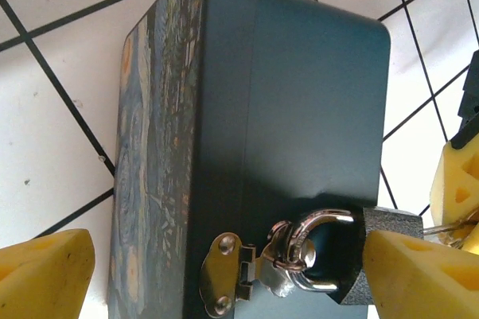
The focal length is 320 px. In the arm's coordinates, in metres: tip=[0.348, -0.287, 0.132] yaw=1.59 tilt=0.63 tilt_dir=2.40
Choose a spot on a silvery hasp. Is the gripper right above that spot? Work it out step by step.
Silvery hasp: pixel (219, 293)
Going straight down, the gripper lands at: (228, 246)
Offset right in the picture ≈ -0.006 m
Offset up in the picture ≈ -0.009 m
Picture right, in the arm's axes = (cos(yaw), sin(yaw)) = (cos(1.59), sin(1.59)) = (-0.019, 1.000)
Picture up, in the arm's axes = (-sin(yaw), cos(yaw)) = (-1.000, -0.019)
Move = offset right × picture right + offset up × picture up = -0.006 × (-0.019, 1.000) + (-0.009) × (-1.000, -0.019) = (0.009, -0.006) m
Target = tip + move = (0.348, -0.287) + (0.009, -0.006) = (0.357, -0.293) m
Distance to move = √(0.009² + (-0.006)²) = 0.011 m
Lined up (within 0.02 m)? 0.011 < 0.02, so yes
